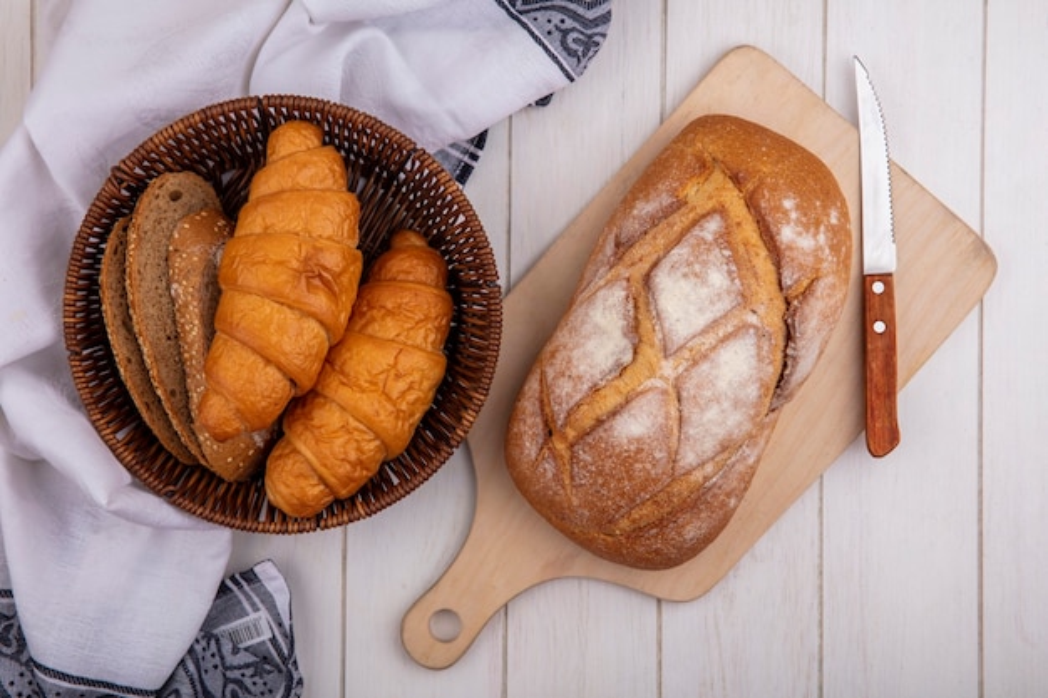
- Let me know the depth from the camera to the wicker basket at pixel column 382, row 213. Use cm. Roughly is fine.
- 80 centimetres
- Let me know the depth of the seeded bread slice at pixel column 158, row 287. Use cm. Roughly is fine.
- 74 centimetres
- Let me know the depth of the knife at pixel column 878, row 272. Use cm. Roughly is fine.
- 82 centimetres
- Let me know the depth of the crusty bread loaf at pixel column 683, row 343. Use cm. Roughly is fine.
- 75 centimetres
